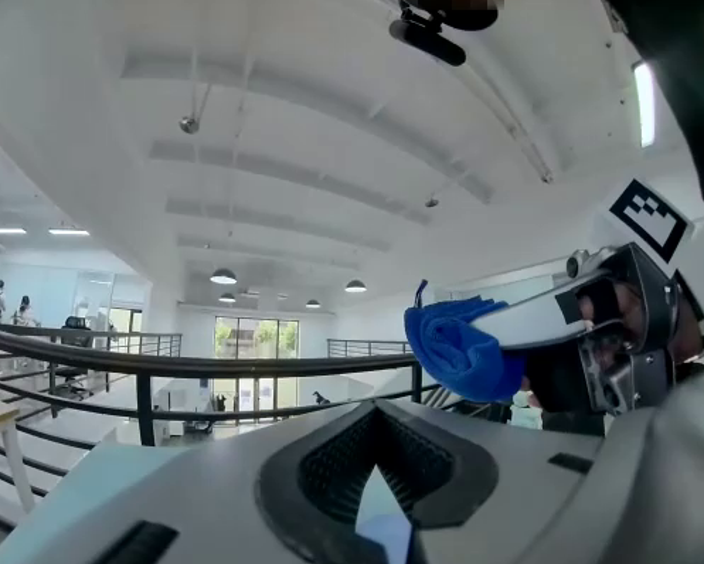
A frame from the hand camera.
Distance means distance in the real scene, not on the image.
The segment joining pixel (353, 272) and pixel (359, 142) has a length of 442 cm.
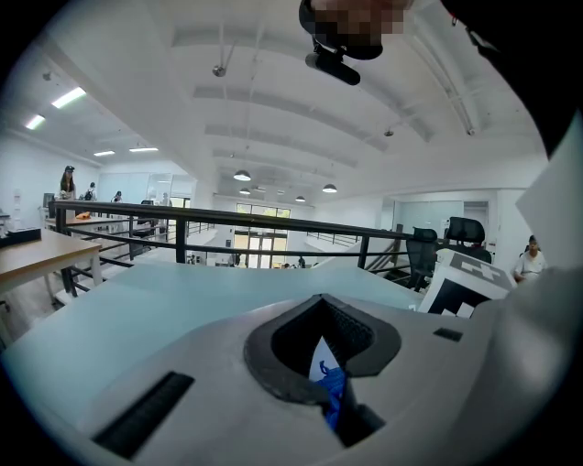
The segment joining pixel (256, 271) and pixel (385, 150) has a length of 547 cm.
